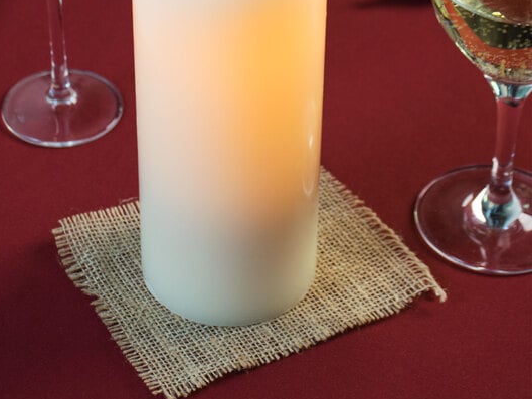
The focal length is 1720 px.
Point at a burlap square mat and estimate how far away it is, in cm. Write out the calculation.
Pixel: (210, 350)
Edges: (96, 305), (430, 277)
Apparent size = sqrt((430 - 96)^2 + (305 - 277)^2) = 335 px
Physical size: about 15.5 cm
Depth = focal length * physical size / apparent size = 1720 * 15.5 / 335 = 79.6 cm
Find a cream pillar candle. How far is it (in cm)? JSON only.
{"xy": [229, 83], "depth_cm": 71.2}
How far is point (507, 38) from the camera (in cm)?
74.9
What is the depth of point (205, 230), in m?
0.754
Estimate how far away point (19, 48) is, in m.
0.954
